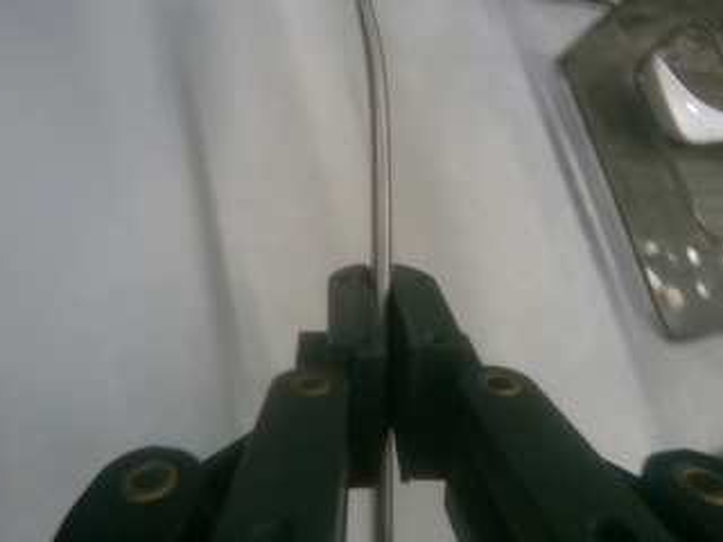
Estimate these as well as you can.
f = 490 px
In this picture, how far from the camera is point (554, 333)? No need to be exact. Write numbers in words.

eight inches

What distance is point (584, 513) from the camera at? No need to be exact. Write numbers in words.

two inches

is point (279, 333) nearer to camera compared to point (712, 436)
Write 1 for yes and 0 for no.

1

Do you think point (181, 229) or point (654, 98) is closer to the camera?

point (181, 229)

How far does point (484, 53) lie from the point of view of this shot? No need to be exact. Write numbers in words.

nine inches

